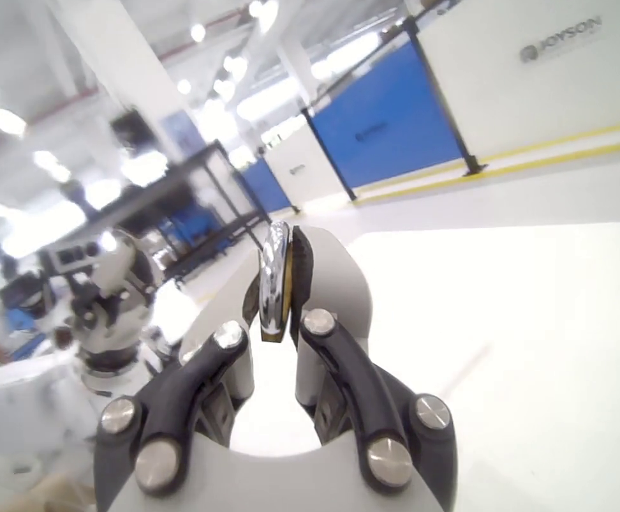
Between pixel (459,451) and pixel (423,200), the one more in the foreground is pixel (459,451).
Measured from the camera, pixel (540,219) is 4.7 feet away.
In camera coordinates, pixel (280,110) has a depth of 17.9 feet.
Of pixel (559,15) and pixel (99,132), the one in front from the camera's view is pixel (559,15).
Pixel (459,451) lies at a distance from pixel (423,200) of about 7.8 feet.
The estimated depth of pixel (546,145) from the camera is 6.2 feet.
The actual distance between pixel (540,219) and pixel (559,15) is close to 3.3 feet.
